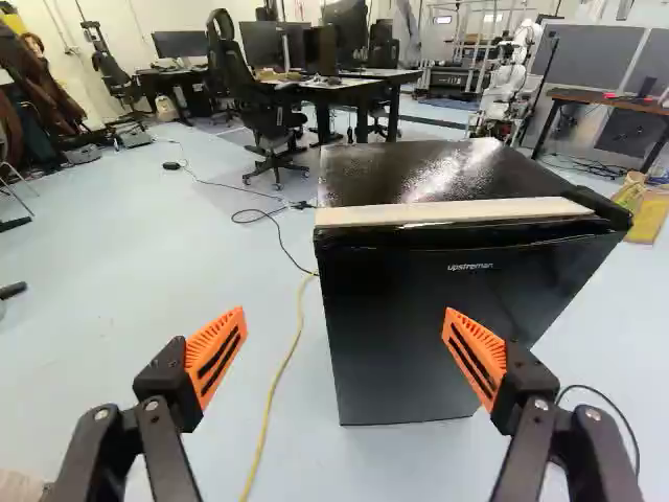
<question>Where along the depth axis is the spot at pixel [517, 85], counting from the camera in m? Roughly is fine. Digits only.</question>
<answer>2.2</answer>
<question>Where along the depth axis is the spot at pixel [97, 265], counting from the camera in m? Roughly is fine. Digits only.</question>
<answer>1.6</answer>
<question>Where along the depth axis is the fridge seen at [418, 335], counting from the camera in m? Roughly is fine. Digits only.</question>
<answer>0.5</answer>
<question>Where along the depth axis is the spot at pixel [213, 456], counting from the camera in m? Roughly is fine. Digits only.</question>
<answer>0.8</answer>
